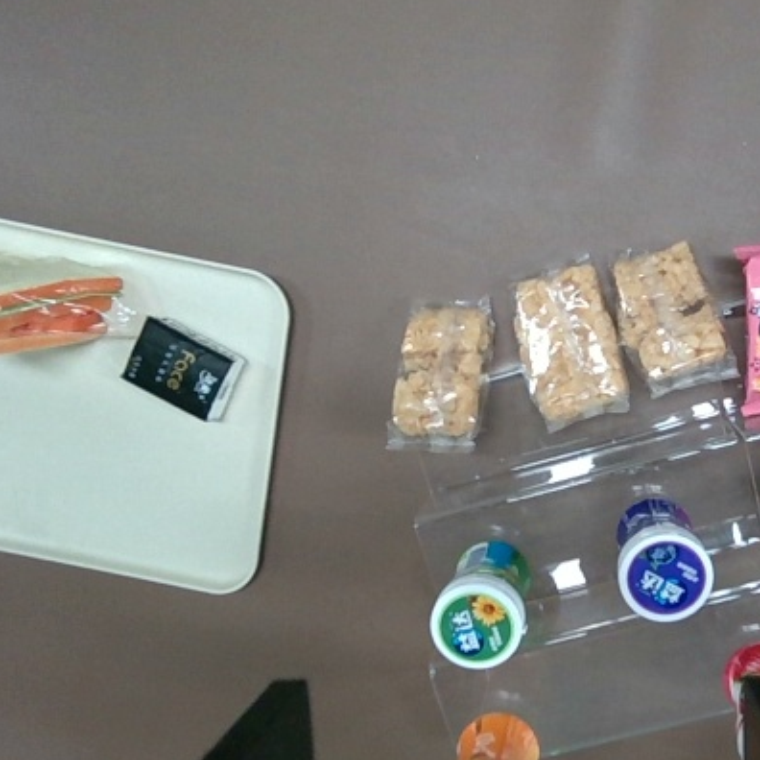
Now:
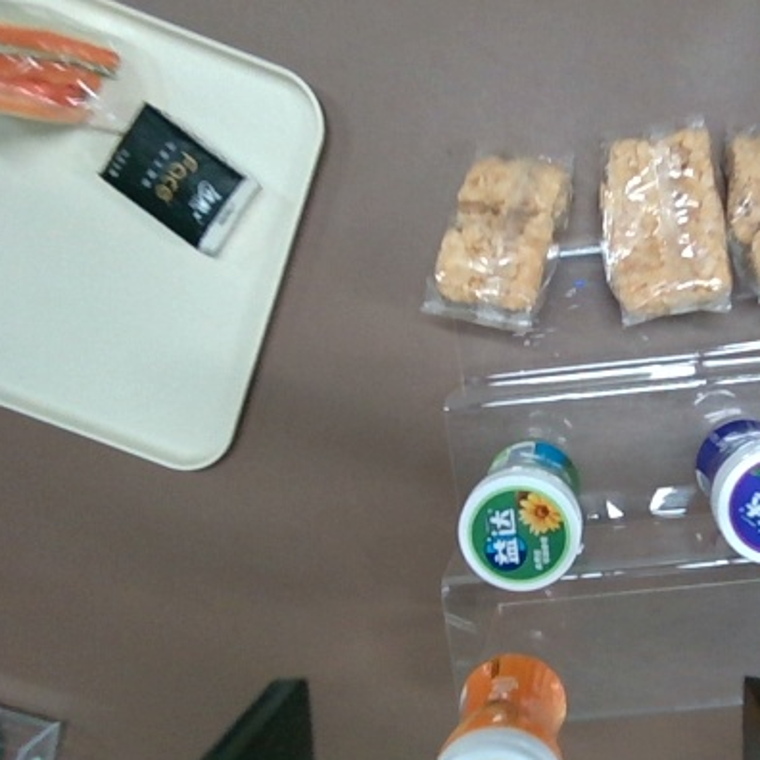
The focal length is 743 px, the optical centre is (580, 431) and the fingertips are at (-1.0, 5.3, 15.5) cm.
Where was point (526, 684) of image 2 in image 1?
[501, 737]
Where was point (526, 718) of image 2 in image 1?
out of view
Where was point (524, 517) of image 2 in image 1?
[477, 614]
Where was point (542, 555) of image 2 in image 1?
[495, 640]
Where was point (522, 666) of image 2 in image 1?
[498, 723]
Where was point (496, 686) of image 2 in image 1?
[478, 741]
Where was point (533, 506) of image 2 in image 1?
[482, 606]
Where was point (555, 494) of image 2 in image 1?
[497, 594]
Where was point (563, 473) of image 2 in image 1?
[509, 568]
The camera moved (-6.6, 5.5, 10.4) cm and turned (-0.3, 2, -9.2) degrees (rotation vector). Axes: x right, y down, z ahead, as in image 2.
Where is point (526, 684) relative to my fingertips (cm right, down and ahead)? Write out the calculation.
Same point in image 1: (501, 737)
Lens distortion: small
Without the rotation = (501, 737) rotated by (0.3, -2, 9.2) degrees = (427, 715)
Parallax in x = 427 - 526 = -99 px
Pixels from centre = 427 - 580 = -153 px
Depth = (focal length * move right - pixels from centre * move ahead) / parallax = (743 * (-6.6) - (-153) * 10.4) / (-99) = (-4903.8 - (-1591.2)) / (-99) = -3312.6 / (-99) = 33.5 cm
Right of the camera = (x - centre x) * depth / focal length = (526 - 580) * 33.5 / 743 = -2.4 cm
Down from the camera = (y - centre y) * depth / focal length = (684 - 431) * 33.5 / 743 = 11.4 cm
From the fingertips = (right, down, depth) - fingertips = (-2.4, 11.4, 33.5) - (-1.0, 5.3, 15.5) = (-1.4, 6.1, 18.0) cm
Would the fingertips close on that exact spot? no
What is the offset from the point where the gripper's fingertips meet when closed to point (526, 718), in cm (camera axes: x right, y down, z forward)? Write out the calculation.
Same point in image 1: out of view, so can't triangulate
Estimated depth ≈ 30.9 cm
Right of the camera ≈ -2.2 cm
Down from the camera ≈ 12.1 cm
From the fingertips = (right, down, depth) - fingertips = (-2.2, 12.1, 30.9) - (-1.0, 5.3, 15.5) = (-1.2, 6.8, 15.4) cm
Would the fingertips close on that exact spot? no
